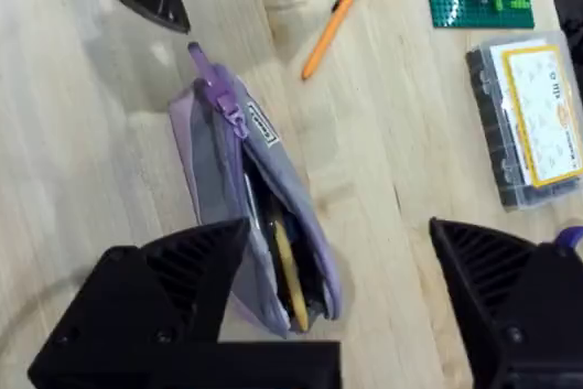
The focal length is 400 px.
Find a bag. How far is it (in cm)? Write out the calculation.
Location: (288, 280)
Endpoints: (194, 82), (309, 327)
Apparent size = √((309 - 194)² + (327 - 82)²) = 271 px
Real size ≈ 21.9 cm
Depth = focal length × real size / apparent size = 400 × 21.9 / 271 = 32.3 cm
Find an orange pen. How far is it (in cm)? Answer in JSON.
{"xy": [316, 50], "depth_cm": 39.7}
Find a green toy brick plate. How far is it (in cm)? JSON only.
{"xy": [471, 15], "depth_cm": 48.4}
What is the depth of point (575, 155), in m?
0.483
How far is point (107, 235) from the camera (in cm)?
31.9
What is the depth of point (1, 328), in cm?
28.8
